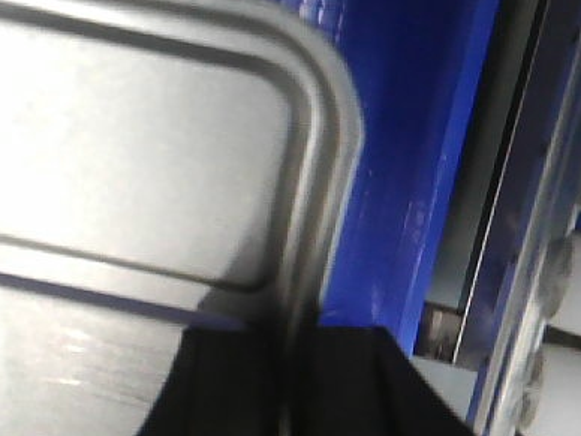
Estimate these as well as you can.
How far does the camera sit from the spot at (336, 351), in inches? about 4.1 inches
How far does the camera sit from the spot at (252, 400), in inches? about 3.7 inches
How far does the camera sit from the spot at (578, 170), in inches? about 8.8 inches
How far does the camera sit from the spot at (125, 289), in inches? about 4.9 inches
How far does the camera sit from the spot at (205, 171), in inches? about 4.6 inches
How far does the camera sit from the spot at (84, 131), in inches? about 4.6 inches
